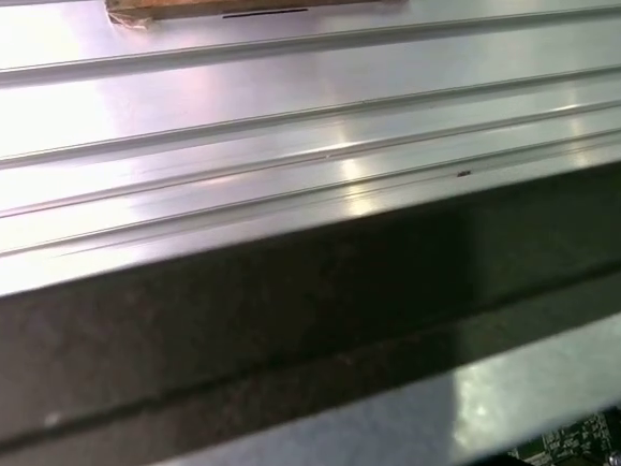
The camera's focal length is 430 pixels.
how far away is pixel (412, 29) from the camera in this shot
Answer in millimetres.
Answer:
Roughly 236 mm.
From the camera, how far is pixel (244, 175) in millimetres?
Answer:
Roughly 213 mm.
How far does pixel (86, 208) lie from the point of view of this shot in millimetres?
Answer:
Roughly 196 mm.
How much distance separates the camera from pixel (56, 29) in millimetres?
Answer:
Roughly 196 mm.
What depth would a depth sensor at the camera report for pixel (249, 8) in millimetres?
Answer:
Roughly 212 mm.
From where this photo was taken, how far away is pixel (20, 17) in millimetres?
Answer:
Roughly 193 mm.
